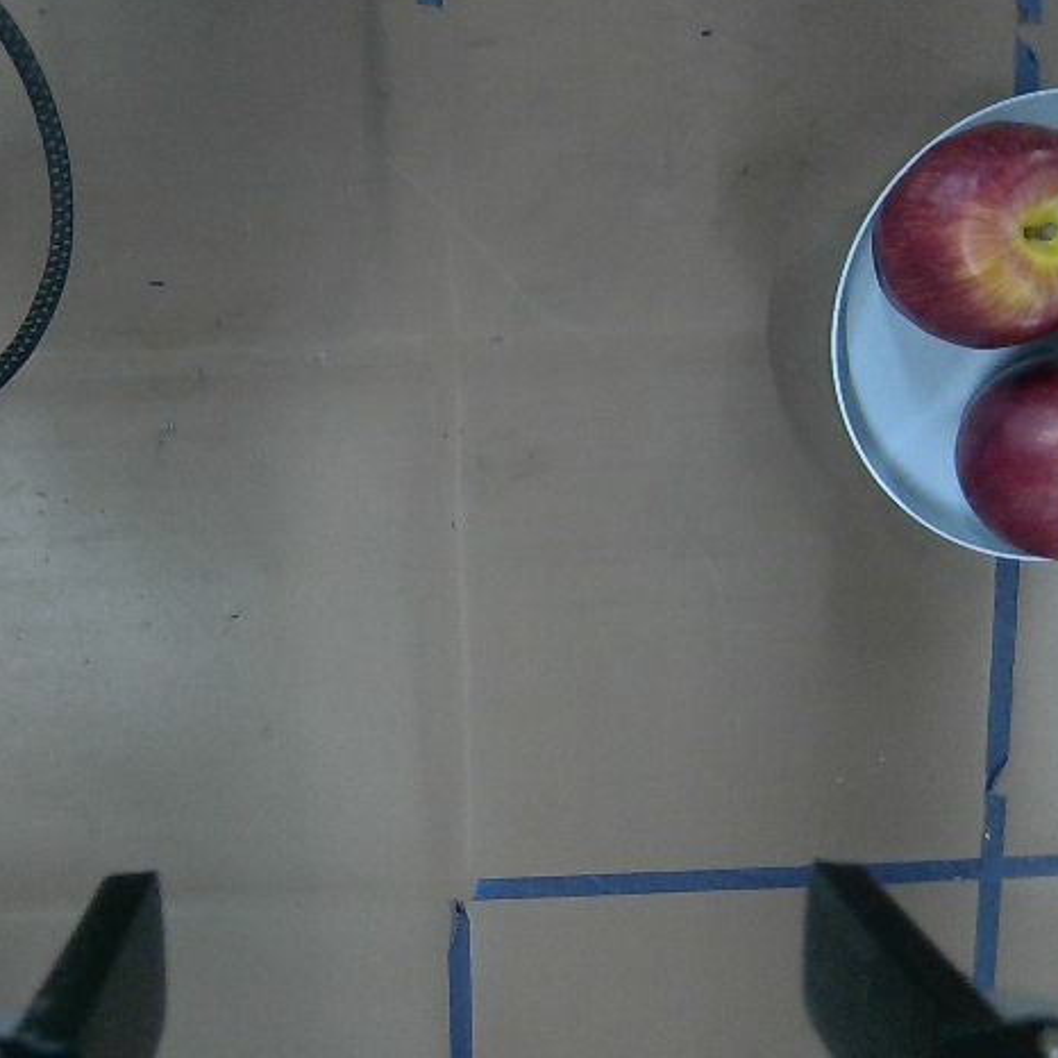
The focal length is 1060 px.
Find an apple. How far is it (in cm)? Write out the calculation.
Position in the image: (997, 230)
Opposite edges: (997, 123), (997, 346)
Span in the image = 346 - 123 = 223 px
True span ≈ 7.6 cm
Depth = focal length * true span / span in the image = 1060 * 7.6 / 223 = 36.1 cm
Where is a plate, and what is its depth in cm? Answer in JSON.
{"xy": [907, 382], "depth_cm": 42.7}
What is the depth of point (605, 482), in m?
0.438
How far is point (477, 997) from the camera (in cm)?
46.8
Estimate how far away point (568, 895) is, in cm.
46.2
